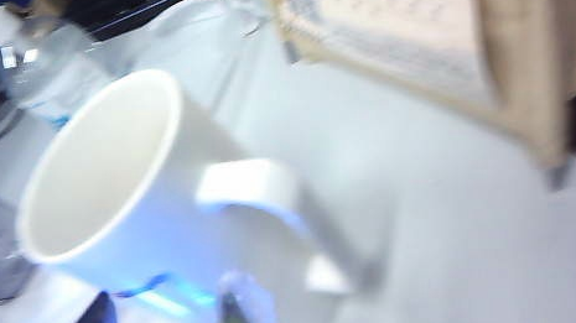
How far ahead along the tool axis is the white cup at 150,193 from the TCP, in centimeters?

7.1 cm

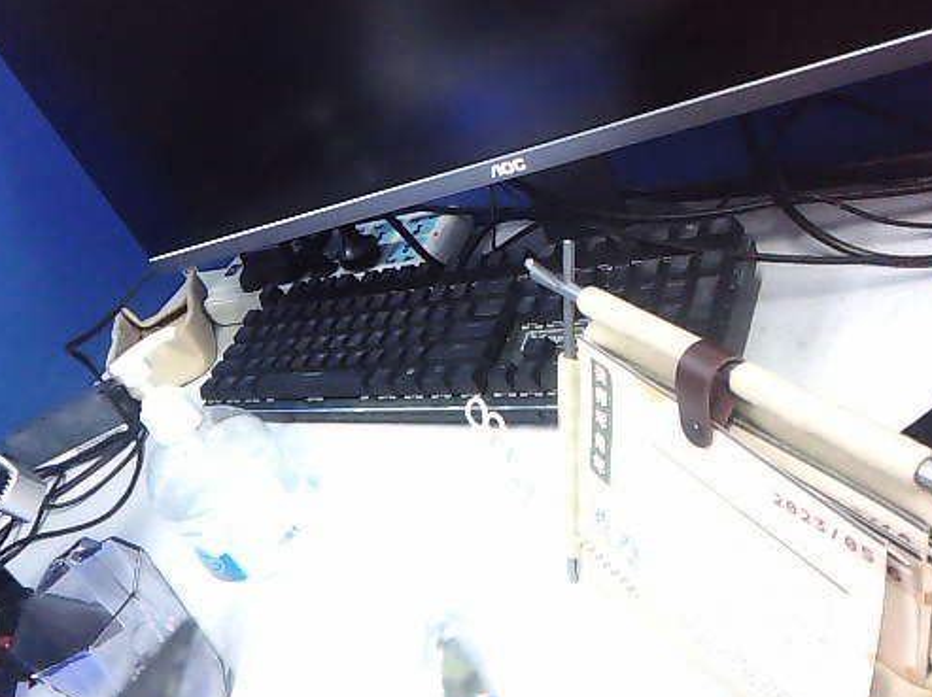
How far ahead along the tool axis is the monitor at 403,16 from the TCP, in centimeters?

43.9 cm

